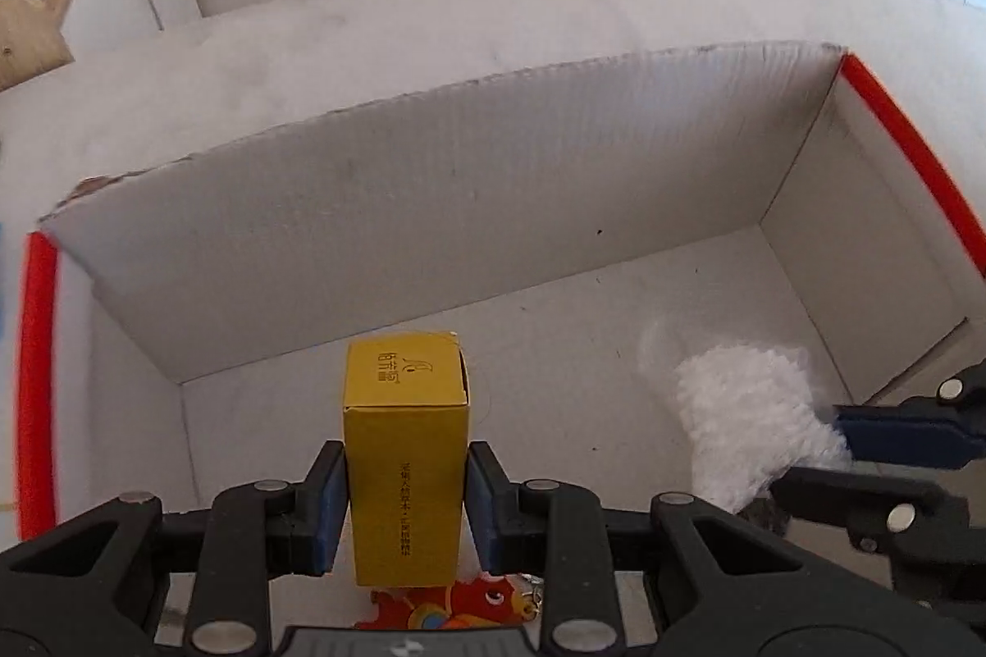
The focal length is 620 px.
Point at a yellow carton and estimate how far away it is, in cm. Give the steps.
Pixel: (404, 386)
Edges: (347, 460), (464, 460)
Apparent size = 464 − 347 = 117 px
True size ≈ 2.7 cm
Depth = focal length × true size ÷ apparent size = 620 × 2.7 ÷ 117 = 14.3 cm
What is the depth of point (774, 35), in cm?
33.7
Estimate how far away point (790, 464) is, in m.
0.140
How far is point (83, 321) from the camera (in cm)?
16.1
